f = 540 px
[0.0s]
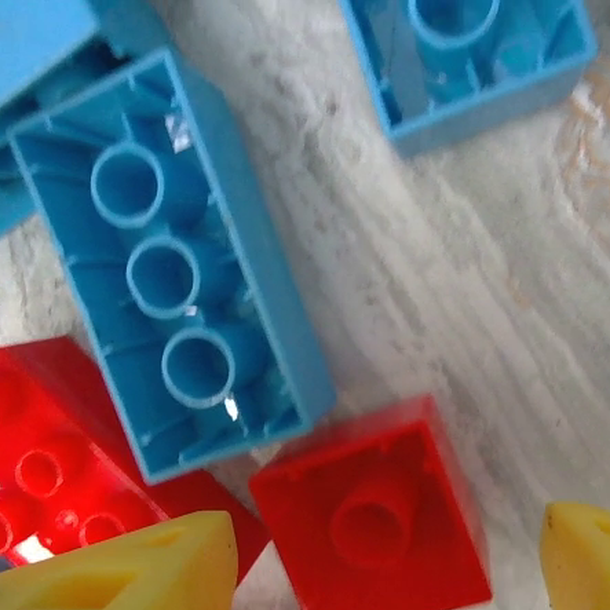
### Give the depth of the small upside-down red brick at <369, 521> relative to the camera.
around 9.0 cm

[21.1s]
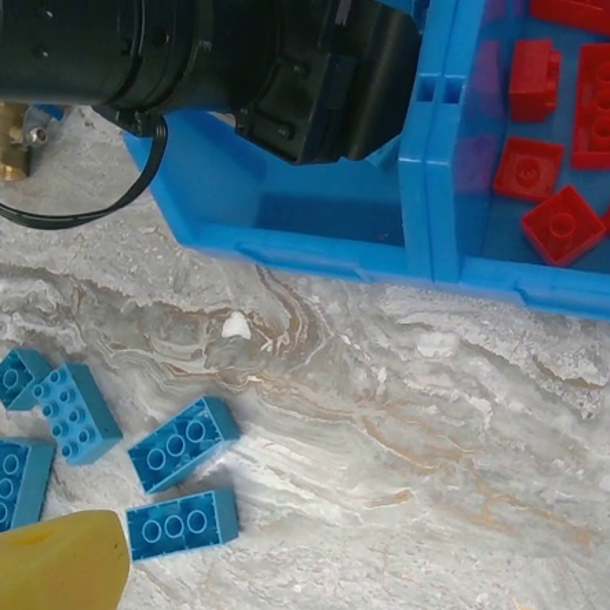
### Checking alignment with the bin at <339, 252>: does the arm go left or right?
left

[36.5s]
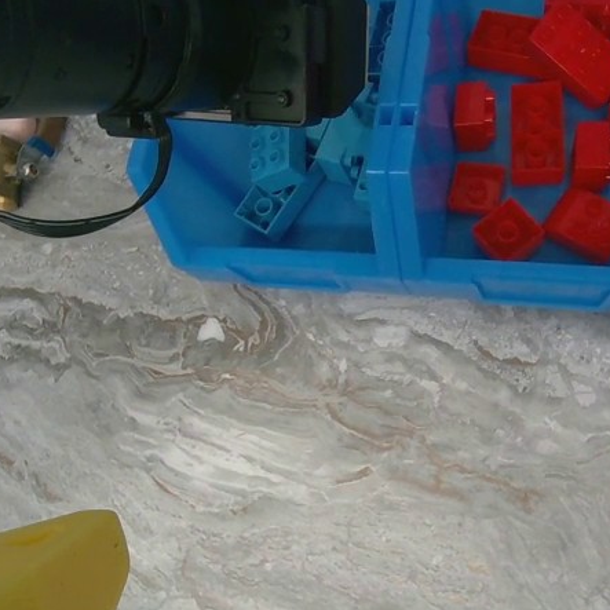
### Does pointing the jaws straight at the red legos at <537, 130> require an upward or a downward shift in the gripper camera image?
up

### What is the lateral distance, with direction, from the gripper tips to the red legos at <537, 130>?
10.1 cm right

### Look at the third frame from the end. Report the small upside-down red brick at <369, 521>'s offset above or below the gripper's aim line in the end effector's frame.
0.4 cm up

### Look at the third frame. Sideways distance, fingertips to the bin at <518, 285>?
7.5 cm right

